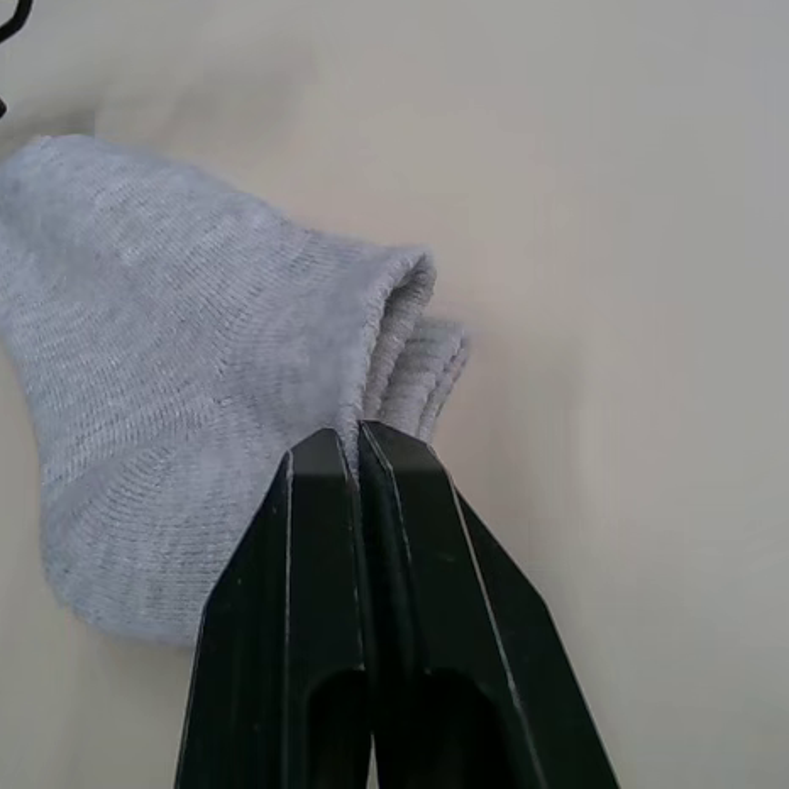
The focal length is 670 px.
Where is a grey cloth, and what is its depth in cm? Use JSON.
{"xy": [185, 331], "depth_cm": 14.8}
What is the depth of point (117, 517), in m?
0.13
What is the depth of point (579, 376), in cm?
12.6
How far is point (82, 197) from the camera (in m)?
0.19
